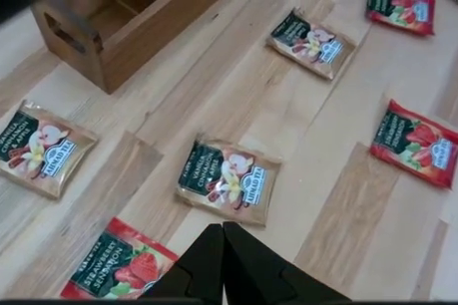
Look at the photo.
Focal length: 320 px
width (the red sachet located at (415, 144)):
0.073 m.
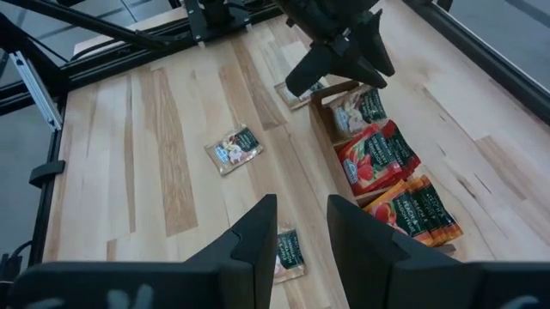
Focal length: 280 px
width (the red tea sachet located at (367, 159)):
0.060 m.
